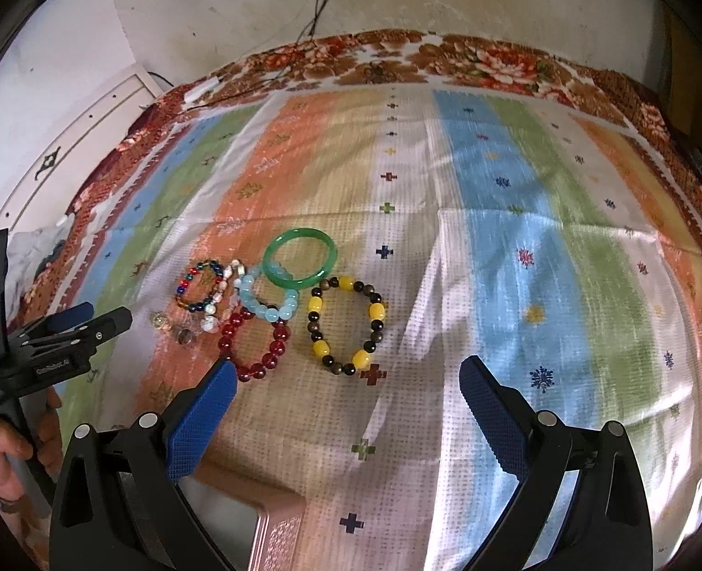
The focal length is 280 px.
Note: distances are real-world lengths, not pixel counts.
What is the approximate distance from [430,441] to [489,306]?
0.400 feet

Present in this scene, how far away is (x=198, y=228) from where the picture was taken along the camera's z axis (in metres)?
0.333

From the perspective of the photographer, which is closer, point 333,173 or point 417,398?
point 417,398

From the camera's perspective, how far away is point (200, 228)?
33.3cm

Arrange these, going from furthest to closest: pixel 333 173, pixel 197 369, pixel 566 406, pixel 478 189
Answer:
pixel 333 173, pixel 478 189, pixel 197 369, pixel 566 406

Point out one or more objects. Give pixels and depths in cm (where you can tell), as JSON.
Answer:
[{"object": "striped bedspread", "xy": [512, 242], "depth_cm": 24.4}, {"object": "pale blue bead bracelet", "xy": [267, 301]}, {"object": "red bead bracelet", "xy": [253, 347]}, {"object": "pink metal box", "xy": [272, 529]}, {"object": "yellow-and-black bead bracelet", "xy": [347, 324]}, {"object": "green bangle", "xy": [300, 256]}]

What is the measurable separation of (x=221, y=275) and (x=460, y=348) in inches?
9.71

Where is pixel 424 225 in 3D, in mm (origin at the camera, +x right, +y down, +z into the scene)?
(74, -61, 272)

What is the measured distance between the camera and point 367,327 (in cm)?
22.6

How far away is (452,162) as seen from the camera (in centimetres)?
32.4

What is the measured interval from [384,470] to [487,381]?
11.7cm

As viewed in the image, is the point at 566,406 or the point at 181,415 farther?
the point at 566,406

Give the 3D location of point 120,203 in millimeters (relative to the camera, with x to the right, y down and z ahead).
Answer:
(-506, -179, 441)

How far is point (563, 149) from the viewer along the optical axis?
0.334 meters

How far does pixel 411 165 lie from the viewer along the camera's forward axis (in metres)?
0.330

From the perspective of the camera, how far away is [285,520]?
0.392ft

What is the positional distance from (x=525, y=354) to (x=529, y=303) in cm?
4.8

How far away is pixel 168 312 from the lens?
0.265 meters
